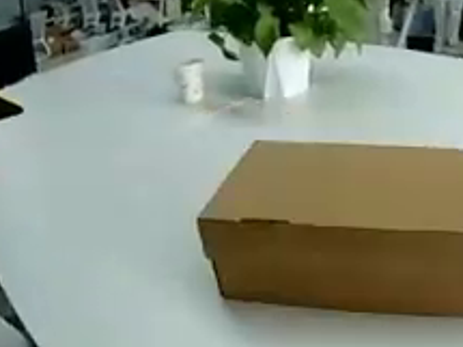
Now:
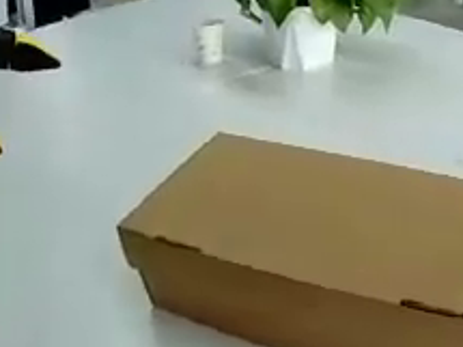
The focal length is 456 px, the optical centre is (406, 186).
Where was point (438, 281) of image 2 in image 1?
out of view
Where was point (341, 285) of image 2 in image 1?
[419, 227]
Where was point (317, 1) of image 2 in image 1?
[297, 30]
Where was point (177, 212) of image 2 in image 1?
[251, 199]
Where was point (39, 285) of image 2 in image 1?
[95, 304]
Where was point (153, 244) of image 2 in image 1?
[238, 227]
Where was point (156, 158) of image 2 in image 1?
[175, 183]
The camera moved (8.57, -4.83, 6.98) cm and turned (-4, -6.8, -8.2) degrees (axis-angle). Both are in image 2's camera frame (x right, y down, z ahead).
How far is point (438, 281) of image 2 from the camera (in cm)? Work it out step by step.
In image 1: out of view, so can't triangulate
Depth by eye ≈ 27.9 cm
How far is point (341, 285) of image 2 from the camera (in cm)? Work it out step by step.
In image 1: (419, 227)
Lens distortion: small
Without the rotation = (419, 227) rotated by (4, 6.8, 8.2) degrees = (470, 201)
Shift in x = 470 − 341 = 129 px
Pixels from centre = 470 − 406 = 64 px
Depth = (focal length × move right − pixels from centre × move ahead) / shift = (456 × 8.57 − 64 × 6.98) / 129 = (3907.92 − 446.72) / 129 = 3461.2 / 129 = 26.8 cm
